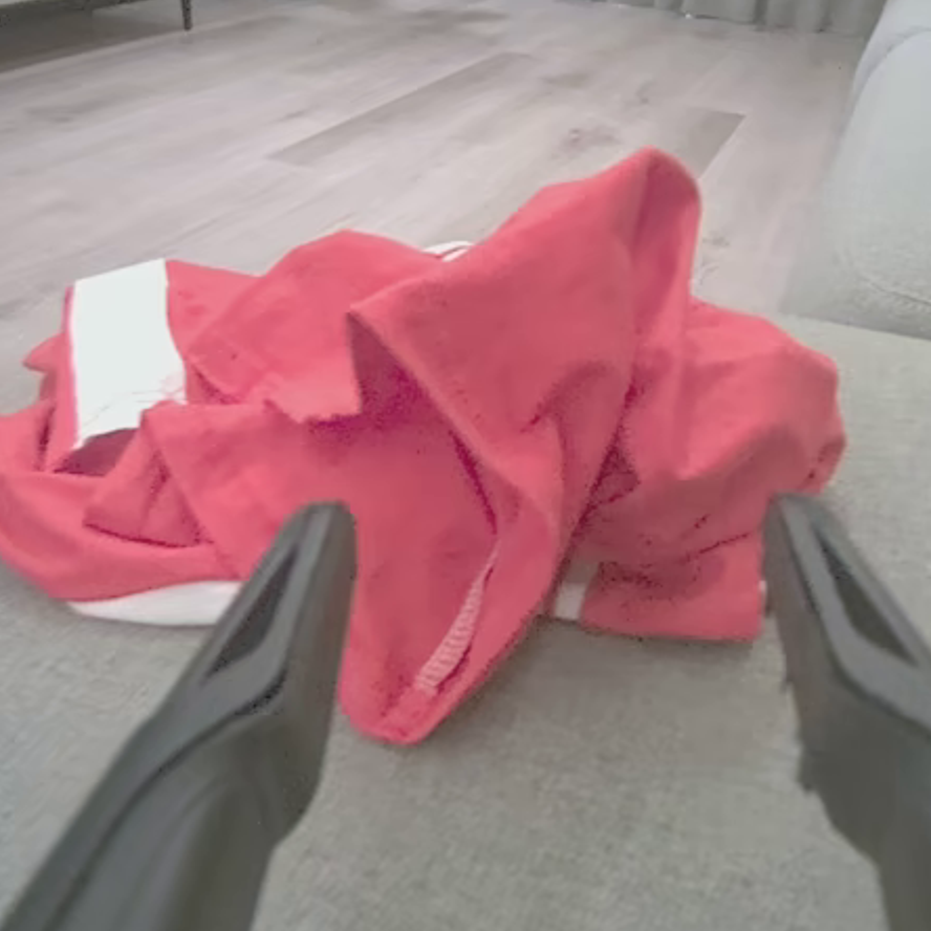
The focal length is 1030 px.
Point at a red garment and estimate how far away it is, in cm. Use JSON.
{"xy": [546, 414], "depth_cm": 23.3}
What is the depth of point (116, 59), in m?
2.34
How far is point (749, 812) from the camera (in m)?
0.24
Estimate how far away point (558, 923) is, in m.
0.22
